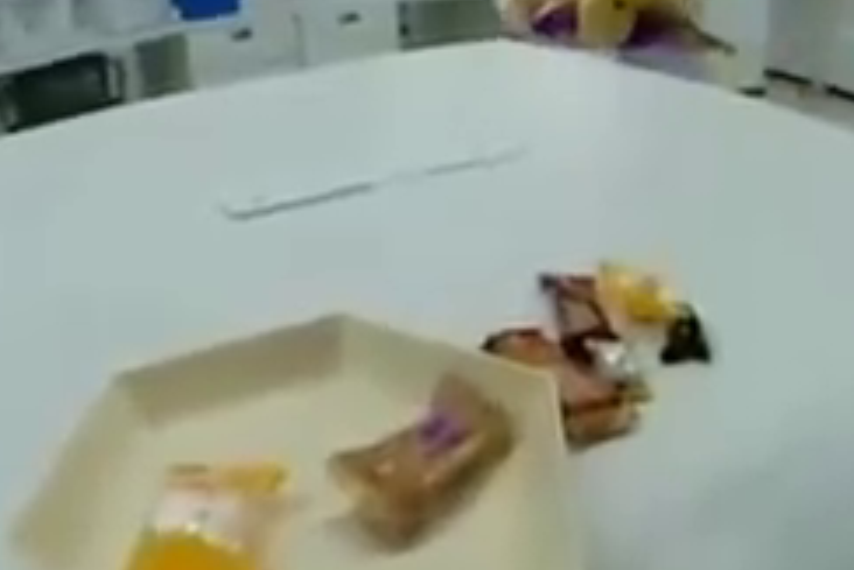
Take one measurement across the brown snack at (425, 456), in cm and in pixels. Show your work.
Real size ~ 3.7 cm
Endpoints: (404, 426), (457, 500)
Size in pixels = sqrt((457 - 404)**2 + (500 - 426)**2) = 91 px
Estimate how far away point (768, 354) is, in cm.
35.5
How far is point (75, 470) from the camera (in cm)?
28.7
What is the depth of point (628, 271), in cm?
41.9
